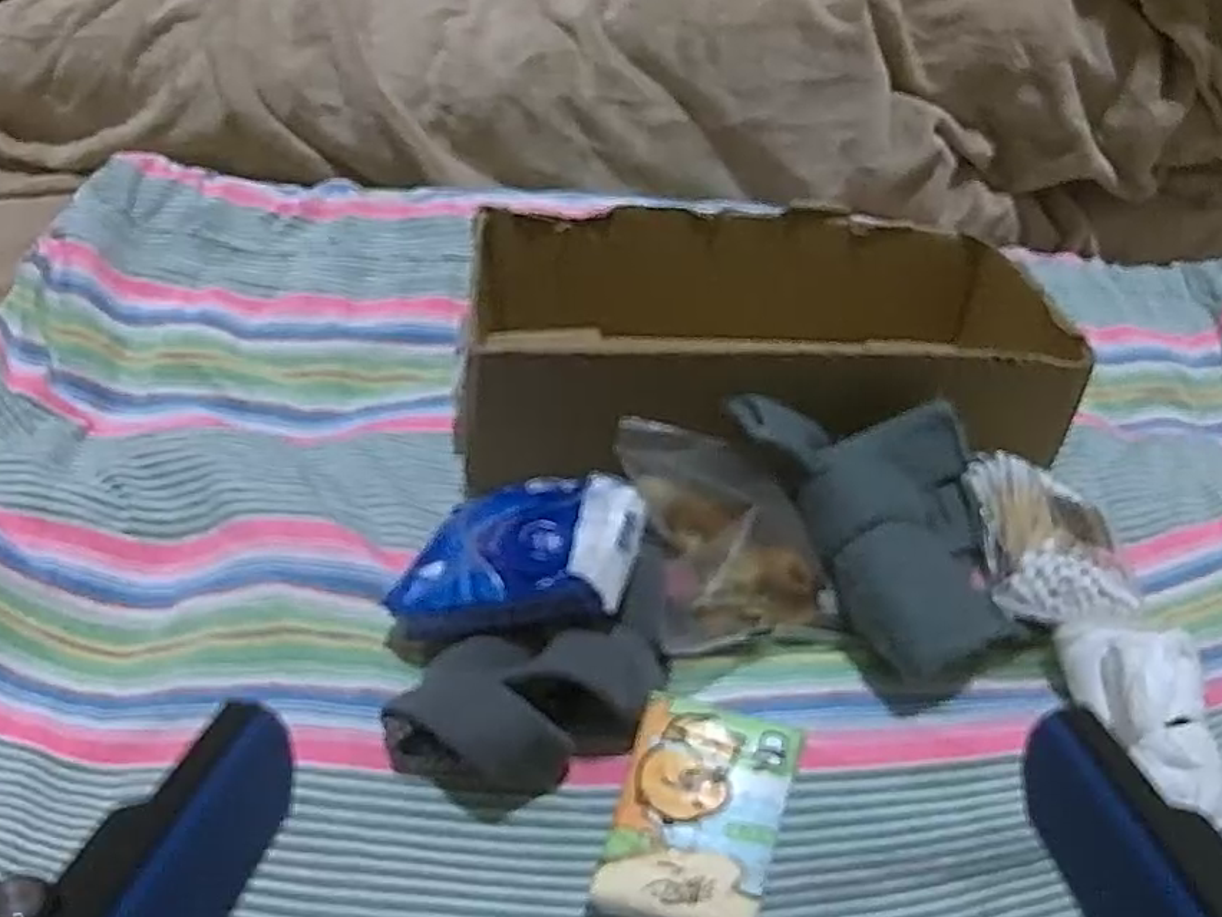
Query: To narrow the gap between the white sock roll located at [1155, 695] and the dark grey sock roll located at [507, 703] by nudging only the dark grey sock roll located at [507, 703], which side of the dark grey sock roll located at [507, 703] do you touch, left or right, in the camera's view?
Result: left
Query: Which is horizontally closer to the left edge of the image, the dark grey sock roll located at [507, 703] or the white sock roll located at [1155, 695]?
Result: the dark grey sock roll
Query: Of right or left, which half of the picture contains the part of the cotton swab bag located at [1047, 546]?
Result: right
